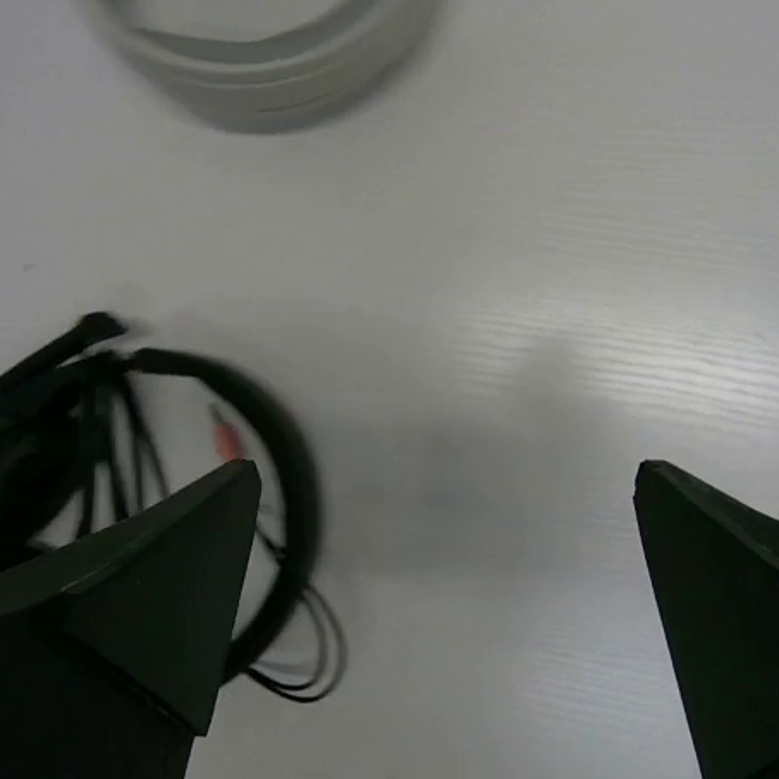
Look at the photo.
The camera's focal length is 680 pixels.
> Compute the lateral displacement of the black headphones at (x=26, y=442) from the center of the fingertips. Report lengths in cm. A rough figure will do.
18 centimeters to the left
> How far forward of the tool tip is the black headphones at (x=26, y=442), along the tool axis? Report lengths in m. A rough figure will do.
0.09 meters
